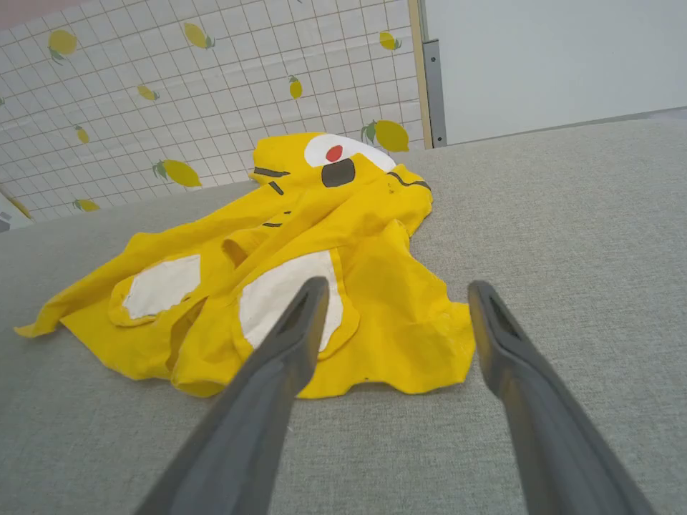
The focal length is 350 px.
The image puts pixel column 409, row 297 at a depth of 20cm.
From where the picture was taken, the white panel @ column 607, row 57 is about 85cm away.
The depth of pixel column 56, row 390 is 24cm.
